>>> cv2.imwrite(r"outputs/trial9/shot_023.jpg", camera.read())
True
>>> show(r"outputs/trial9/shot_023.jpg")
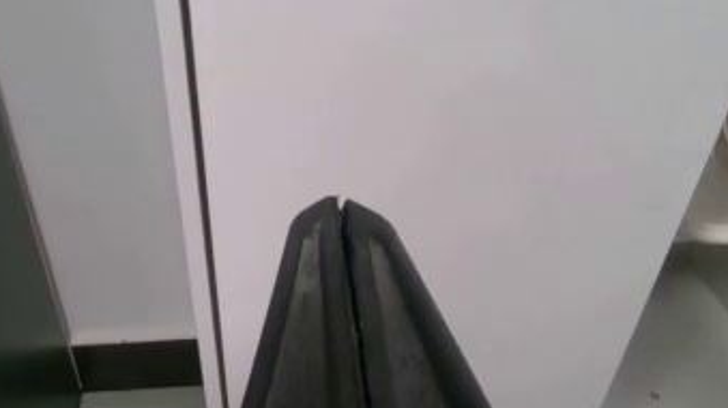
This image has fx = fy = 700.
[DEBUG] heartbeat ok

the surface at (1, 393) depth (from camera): 54.3 cm
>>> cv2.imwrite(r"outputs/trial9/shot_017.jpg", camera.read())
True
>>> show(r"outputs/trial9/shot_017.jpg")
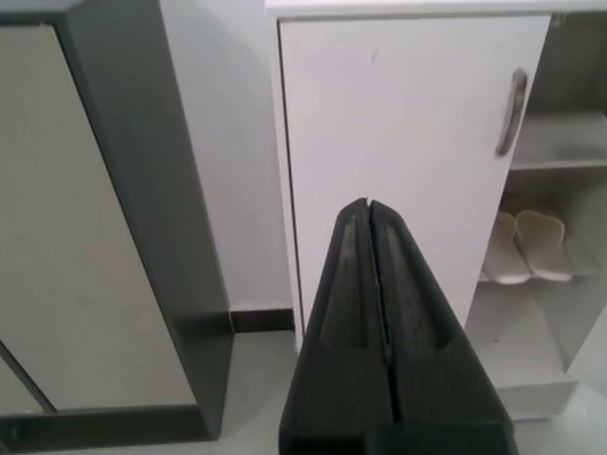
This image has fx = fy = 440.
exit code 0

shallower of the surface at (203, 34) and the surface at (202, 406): The surface at (203, 34)
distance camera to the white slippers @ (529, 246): 73.4 cm
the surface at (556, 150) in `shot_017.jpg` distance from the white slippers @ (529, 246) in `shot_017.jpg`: 19.0 cm
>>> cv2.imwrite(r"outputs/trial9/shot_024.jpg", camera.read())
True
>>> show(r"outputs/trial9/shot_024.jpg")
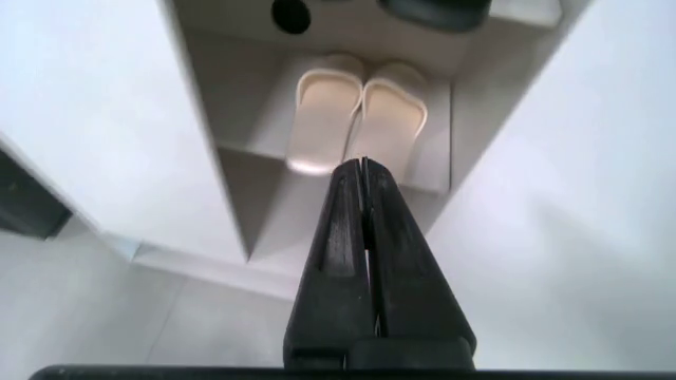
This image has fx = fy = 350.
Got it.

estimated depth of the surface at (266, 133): 49.2 cm
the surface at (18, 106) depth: 34.7 cm
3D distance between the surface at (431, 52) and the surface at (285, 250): 42.5 cm
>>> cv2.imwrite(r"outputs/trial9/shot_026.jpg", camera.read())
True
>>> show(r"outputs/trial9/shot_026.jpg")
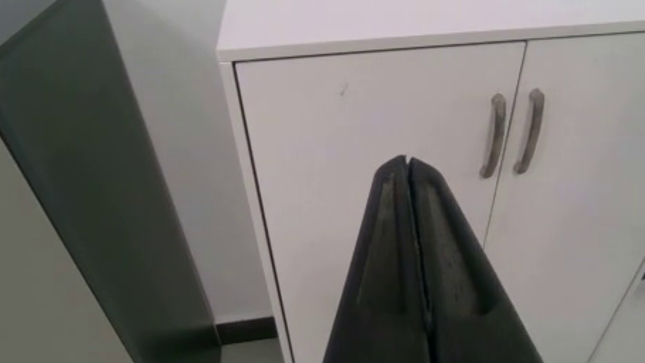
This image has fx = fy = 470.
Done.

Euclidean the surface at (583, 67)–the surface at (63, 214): 57.8 cm
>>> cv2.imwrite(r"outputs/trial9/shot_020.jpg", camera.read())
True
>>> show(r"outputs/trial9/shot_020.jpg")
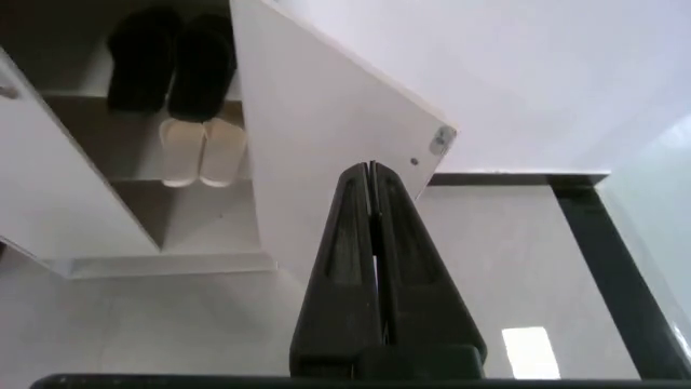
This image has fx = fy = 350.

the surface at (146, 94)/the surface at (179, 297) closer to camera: The surface at (146, 94)
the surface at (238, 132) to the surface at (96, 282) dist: 61.5 cm
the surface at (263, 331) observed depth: 97.0 cm
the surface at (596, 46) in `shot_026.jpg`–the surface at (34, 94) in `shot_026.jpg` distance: 57.3 cm
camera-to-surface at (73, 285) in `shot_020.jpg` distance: 96.4 cm
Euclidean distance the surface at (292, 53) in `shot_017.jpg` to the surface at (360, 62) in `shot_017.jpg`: 6.9 cm
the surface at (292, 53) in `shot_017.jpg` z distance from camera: 43.7 cm
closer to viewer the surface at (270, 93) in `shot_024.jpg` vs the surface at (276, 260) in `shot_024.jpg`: The surface at (270, 93) in `shot_024.jpg`
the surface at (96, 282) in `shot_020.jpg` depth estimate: 97.5 cm
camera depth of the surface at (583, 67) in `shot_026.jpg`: 48.0 cm
